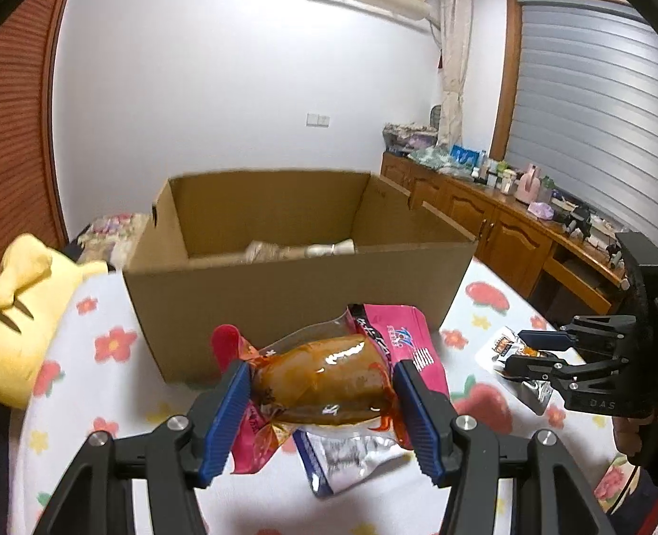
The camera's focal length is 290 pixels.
Question: Compute the depth of point <306, 358> in camera coordinates. Measure in m.
Answer: Roughly 0.10m.

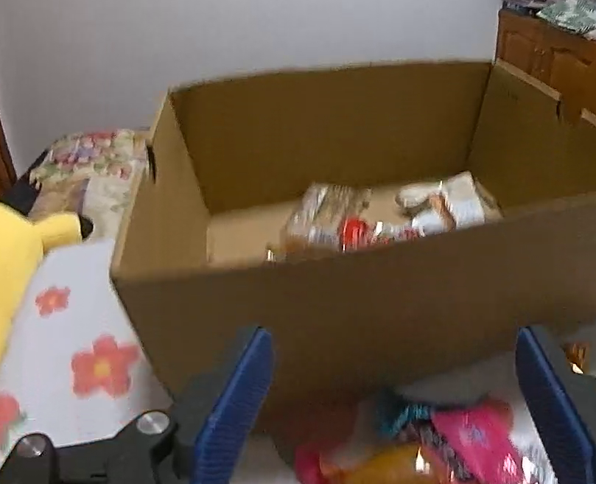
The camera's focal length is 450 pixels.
Question: Compute the depth of point <320, 135> in camera coordinates. Measure in m.
Answer: Roughly 0.40m.

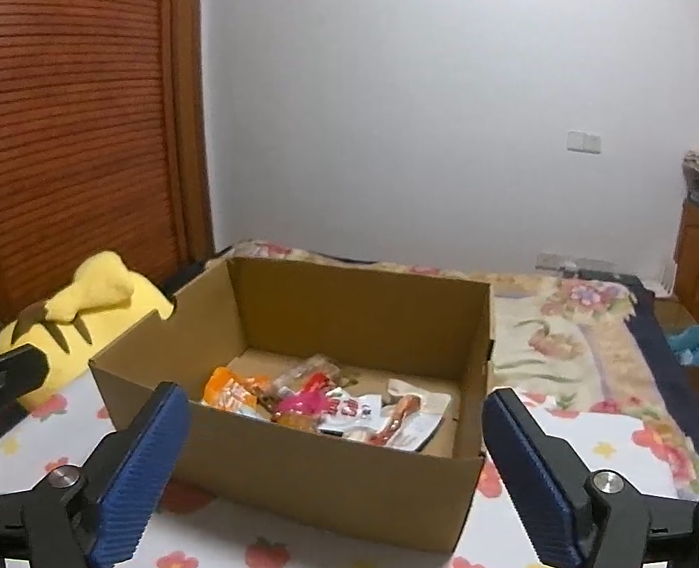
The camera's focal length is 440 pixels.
Question: Compute the depth of point <602, 64> in camera coordinates. Measure in m.
Answer: Roughly 1.53m.

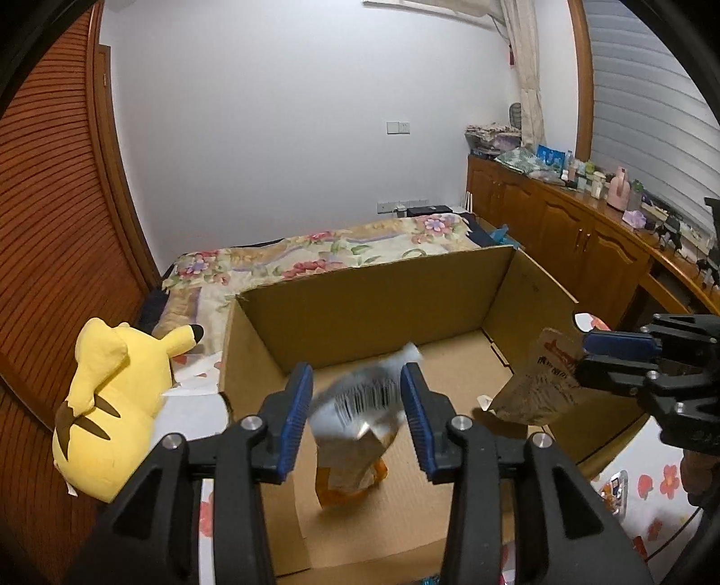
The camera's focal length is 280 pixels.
Question: Compute the depth of point <128, 328> in camera coordinates. Measure in m.
Answer: Roughly 0.44m.

